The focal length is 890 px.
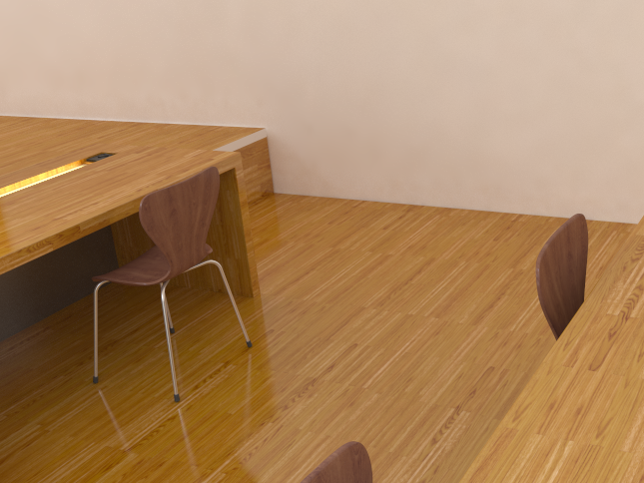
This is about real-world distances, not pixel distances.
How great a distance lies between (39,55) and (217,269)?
105 inches

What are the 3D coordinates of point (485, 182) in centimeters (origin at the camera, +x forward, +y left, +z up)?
(438, -82, 30)

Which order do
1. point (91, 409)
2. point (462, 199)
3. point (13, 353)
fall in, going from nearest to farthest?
point (91, 409) → point (13, 353) → point (462, 199)

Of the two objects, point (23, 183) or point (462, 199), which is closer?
point (23, 183)

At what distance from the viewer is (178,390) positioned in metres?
3.00

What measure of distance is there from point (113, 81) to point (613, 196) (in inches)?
119

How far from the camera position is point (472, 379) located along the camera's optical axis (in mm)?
2849

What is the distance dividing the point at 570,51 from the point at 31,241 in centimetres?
248

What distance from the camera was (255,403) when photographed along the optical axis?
9.38 ft

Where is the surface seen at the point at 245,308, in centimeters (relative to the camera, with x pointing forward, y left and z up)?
(358, 31, -27)

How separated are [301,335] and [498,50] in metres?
1.74

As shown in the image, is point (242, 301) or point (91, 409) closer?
point (91, 409)

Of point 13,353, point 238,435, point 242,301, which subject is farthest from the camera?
point 242,301

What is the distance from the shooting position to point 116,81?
5421 mm

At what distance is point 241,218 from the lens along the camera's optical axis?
11.7ft

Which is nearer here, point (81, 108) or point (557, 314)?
point (557, 314)

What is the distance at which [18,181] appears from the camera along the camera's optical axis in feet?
11.2

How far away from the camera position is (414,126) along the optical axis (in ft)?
14.7

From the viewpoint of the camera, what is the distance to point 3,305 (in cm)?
352

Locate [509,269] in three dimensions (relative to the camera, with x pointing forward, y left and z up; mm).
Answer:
(3676, -789, -119)

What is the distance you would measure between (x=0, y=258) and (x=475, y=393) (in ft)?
4.83

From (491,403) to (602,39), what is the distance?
194 cm

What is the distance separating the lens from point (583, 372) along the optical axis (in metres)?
1.63
